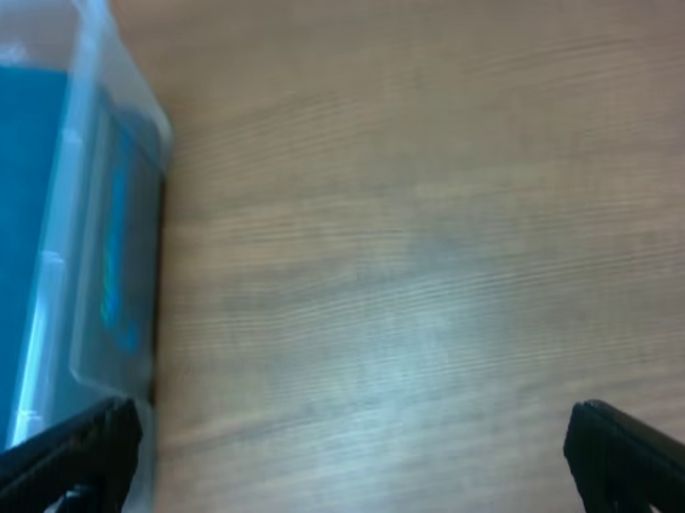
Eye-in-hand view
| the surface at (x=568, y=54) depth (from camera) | 40.8 cm. |
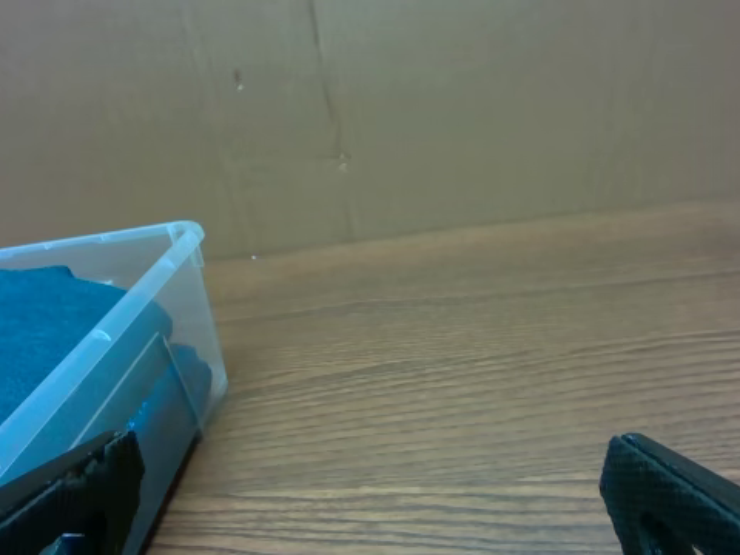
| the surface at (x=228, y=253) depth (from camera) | 67.9 cm. |
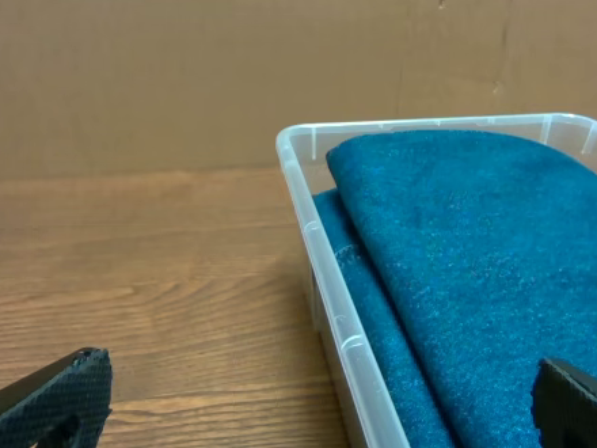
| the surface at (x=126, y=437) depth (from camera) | 27.2 cm. |
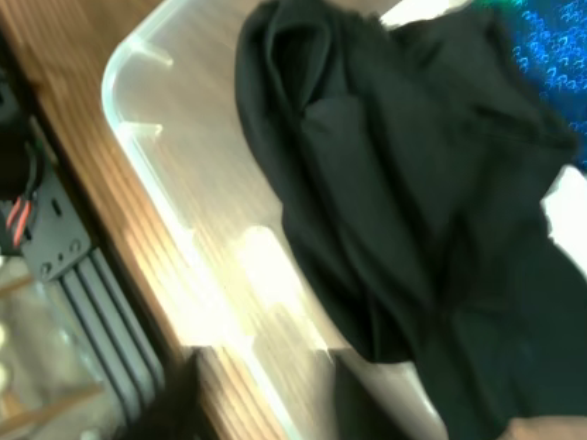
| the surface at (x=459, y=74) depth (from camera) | 21.2 cm. |
